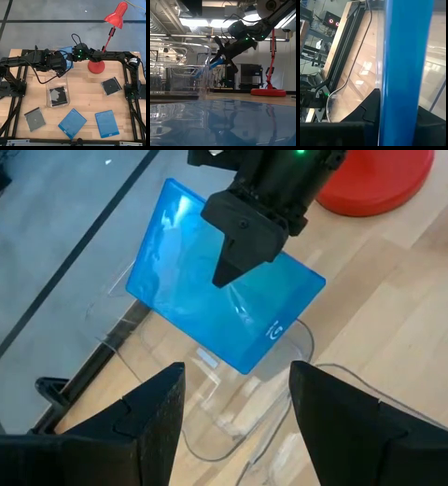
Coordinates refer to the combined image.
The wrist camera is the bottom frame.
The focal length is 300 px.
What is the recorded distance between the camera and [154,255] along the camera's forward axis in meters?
0.31

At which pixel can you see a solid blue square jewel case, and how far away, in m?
(199,290), 0.309 m

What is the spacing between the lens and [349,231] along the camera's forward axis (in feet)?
1.36

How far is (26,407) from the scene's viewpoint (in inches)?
56.17

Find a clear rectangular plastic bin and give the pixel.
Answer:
(222,400)

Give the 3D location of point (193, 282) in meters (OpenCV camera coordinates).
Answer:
(-0.031, -0.036, 0.307)

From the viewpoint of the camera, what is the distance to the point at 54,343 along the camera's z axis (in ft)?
4.87

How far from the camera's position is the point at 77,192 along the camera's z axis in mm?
1755

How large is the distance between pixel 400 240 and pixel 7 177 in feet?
8.23

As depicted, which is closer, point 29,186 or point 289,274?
point 289,274

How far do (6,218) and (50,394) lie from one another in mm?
1999

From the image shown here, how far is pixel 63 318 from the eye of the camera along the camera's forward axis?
151.2cm

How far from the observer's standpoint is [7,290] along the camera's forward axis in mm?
1694

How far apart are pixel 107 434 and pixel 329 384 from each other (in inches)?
2.29

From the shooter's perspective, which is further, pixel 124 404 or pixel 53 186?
pixel 53 186

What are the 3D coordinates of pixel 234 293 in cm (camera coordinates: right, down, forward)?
(1.0, -2.4, 30.1)

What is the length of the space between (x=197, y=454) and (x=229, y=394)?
8.8 cm

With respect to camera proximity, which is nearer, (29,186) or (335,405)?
(335,405)

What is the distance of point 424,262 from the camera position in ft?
1.25
